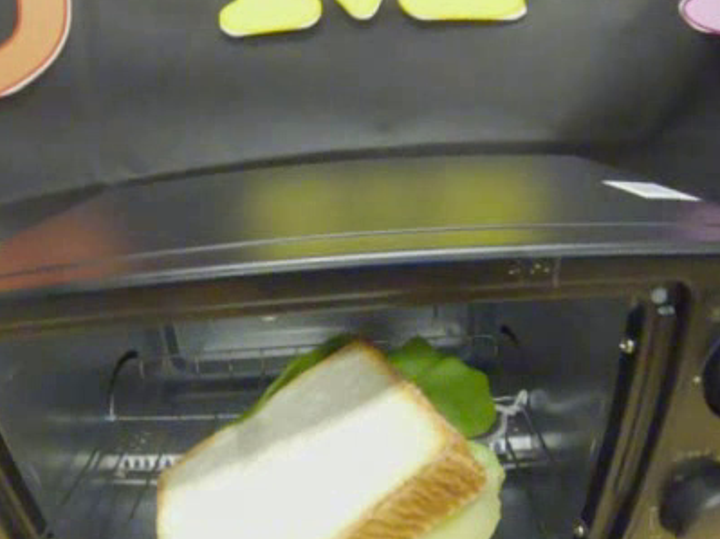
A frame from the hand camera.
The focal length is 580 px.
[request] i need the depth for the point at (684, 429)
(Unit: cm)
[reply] approximately 17 cm
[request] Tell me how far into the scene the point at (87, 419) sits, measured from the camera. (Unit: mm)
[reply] approximately 262 mm
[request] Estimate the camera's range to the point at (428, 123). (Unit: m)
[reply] approximately 0.61 m
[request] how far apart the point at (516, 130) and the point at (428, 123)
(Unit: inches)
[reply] approximately 4 in
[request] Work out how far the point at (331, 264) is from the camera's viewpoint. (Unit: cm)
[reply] approximately 15 cm
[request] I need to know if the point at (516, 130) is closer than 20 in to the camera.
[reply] no
